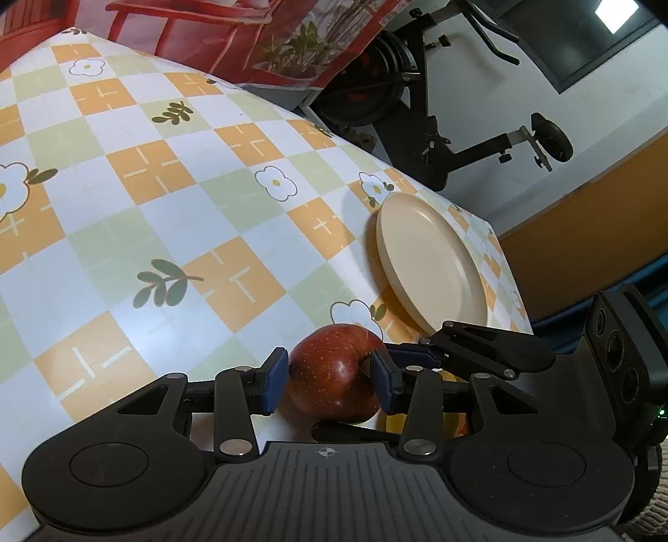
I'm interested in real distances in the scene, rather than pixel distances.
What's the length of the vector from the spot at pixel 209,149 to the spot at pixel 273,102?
I'd say 0.957 m.
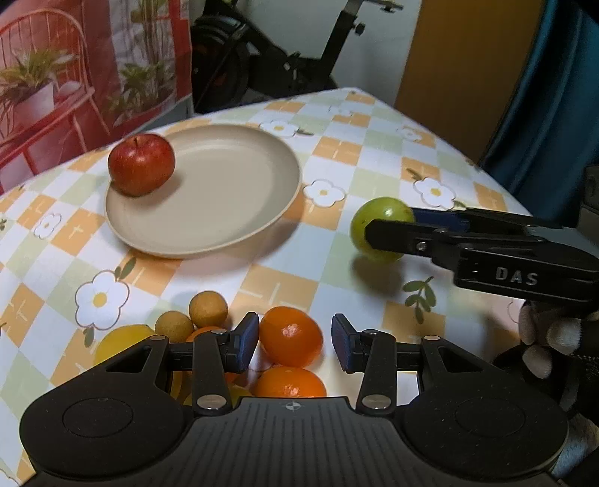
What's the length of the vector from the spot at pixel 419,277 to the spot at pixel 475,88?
I'd say 0.677 m.
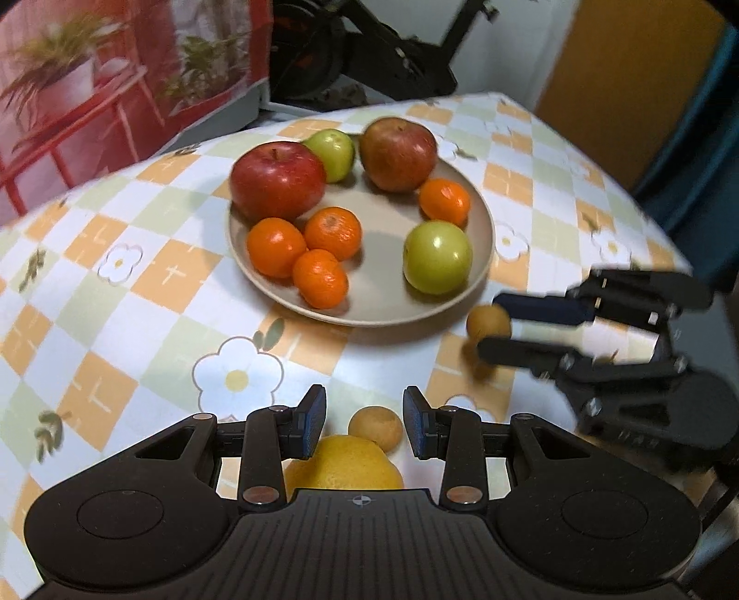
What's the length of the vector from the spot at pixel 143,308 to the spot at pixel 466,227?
I'd say 0.251 m.
